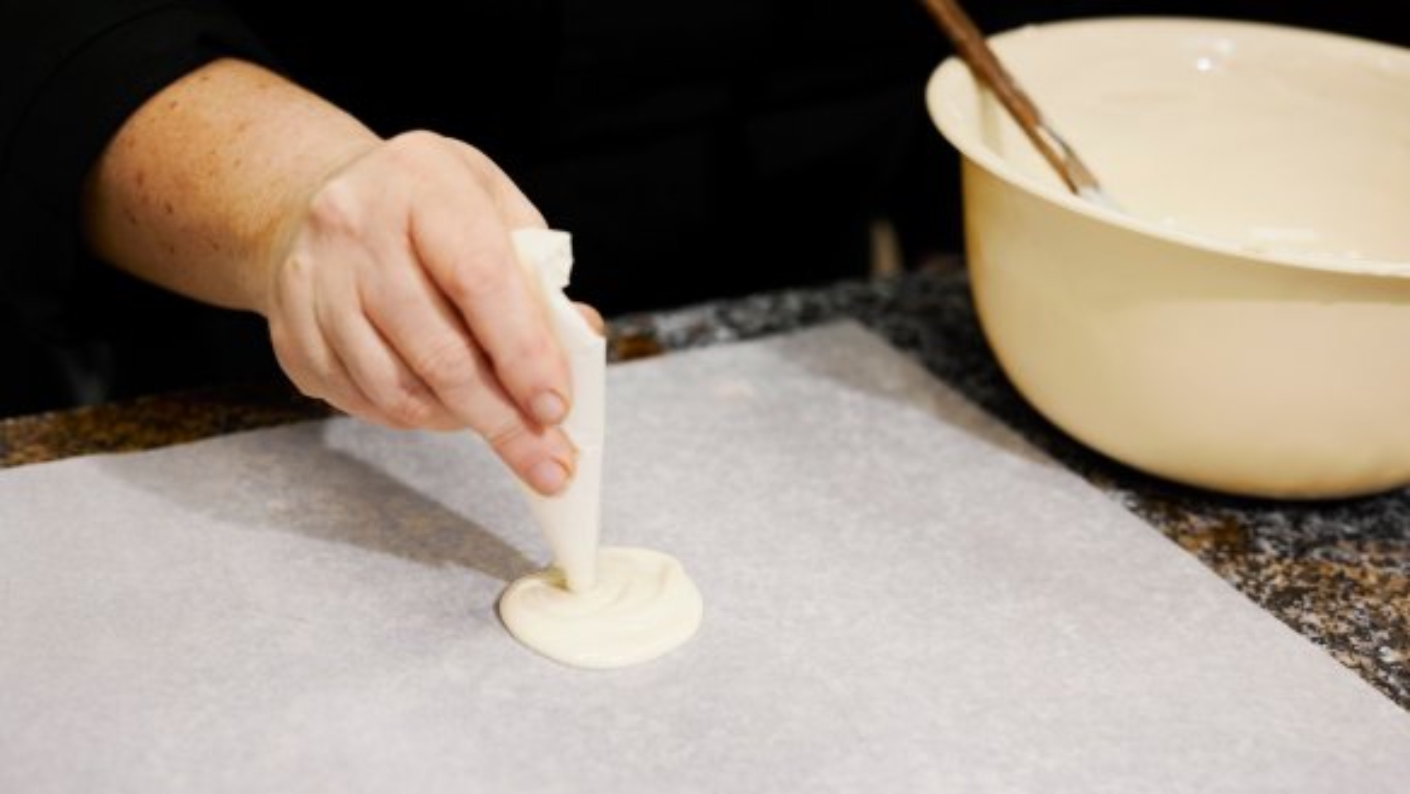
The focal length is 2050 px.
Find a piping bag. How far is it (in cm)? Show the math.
Position in the image: (583, 413)
Edges: (554, 230), (583, 587)
Span in the image = sqrt((583 - 554)^2 + (587 - 230)^2) = 358 px
True span: about 11.8 cm
Depth = focal length * true span / span in the image = 2050 * 11.8 / 358 = 67.6 cm
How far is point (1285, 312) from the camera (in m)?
0.702
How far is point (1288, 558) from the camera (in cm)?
75.7
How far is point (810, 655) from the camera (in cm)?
68.7
